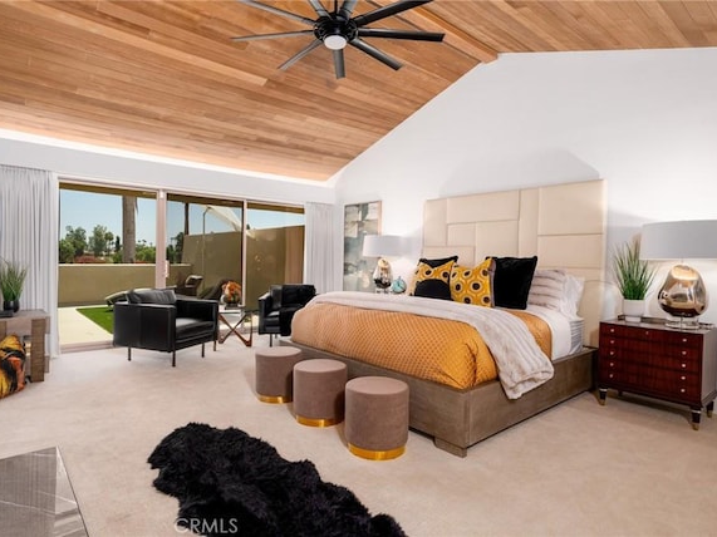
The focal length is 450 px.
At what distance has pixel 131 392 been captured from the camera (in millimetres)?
3679

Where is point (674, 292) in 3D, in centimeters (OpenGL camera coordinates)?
(234, -18, -340)

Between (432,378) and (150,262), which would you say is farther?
(150,262)

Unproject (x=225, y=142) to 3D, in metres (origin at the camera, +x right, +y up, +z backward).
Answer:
(-1.67, 1.58, -5.61)

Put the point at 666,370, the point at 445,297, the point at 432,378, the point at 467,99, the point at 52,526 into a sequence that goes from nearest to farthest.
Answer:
1. the point at 52,526
2. the point at 432,378
3. the point at 666,370
4. the point at 445,297
5. the point at 467,99

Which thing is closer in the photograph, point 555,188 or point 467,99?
point 555,188

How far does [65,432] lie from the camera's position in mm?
2841

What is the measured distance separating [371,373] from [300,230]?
4.50 meters

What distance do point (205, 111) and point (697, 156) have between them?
182 inches

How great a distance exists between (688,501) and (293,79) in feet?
15.0

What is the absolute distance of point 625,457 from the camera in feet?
8.88

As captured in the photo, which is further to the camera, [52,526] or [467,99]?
[467,99]

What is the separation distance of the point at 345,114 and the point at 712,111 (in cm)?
364

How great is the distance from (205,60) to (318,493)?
3.78 m

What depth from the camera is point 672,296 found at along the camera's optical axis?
3.41 meters

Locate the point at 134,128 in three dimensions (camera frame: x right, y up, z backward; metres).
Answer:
(-2.50, 1.56, -4.96)

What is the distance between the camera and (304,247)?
284 inches

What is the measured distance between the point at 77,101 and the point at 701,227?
5424 mm

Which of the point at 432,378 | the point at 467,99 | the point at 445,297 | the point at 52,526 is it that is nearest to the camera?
the point at 52,526

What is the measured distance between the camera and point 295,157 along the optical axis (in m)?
6.38

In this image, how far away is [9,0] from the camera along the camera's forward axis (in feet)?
10.2

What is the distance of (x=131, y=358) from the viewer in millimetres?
4833

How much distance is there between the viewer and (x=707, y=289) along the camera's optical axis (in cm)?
357
